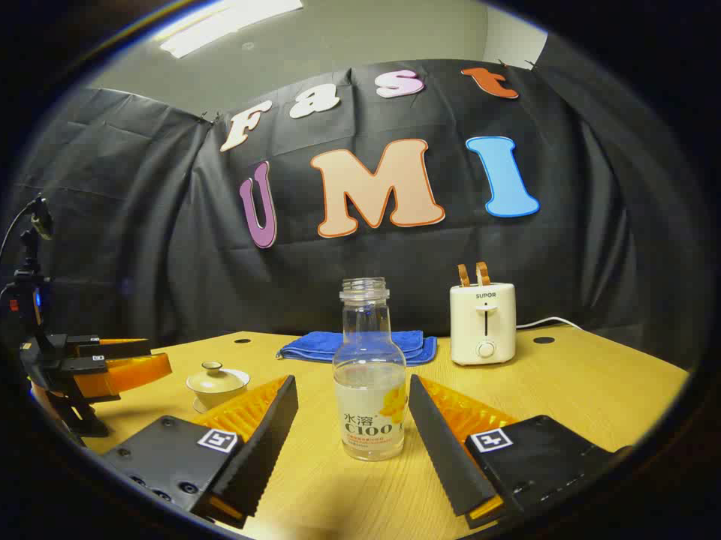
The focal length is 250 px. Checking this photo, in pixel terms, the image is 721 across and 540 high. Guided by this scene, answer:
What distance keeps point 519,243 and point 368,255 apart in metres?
0.425

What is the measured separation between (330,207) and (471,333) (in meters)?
0.556

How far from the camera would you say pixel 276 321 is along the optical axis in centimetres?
78.4

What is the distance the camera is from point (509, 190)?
0.531 metres

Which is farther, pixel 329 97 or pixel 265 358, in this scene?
pixel 329 97

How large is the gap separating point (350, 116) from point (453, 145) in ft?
1.263

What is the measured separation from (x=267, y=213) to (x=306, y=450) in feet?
2.585

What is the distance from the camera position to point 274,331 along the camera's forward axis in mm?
789

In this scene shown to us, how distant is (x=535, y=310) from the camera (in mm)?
517

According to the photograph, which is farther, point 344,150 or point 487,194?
point 344,150

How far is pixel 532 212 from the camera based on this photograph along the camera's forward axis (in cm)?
51.0

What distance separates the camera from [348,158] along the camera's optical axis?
683 millimetres

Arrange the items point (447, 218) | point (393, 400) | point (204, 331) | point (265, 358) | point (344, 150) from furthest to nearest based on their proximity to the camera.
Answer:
point (204, 331) → point (344, 150) → point (447, 218) → point (265, 358) → point (393, 400)

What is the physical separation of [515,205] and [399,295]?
1.429 feet

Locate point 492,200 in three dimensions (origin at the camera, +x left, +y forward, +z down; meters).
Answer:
(-0.356, 0.551, -0.215)

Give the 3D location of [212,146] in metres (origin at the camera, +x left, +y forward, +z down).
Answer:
(0.721, 0.859, -0.702)

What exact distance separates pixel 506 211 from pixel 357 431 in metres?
0.644

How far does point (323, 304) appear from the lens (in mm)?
724

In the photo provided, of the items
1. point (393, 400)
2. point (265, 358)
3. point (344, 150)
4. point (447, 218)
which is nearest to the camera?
point (393, 400)

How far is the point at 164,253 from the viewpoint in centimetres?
68.7

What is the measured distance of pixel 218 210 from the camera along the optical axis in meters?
0.822

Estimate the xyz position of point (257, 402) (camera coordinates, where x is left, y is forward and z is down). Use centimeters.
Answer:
(5.3, 9.7, 7.7)
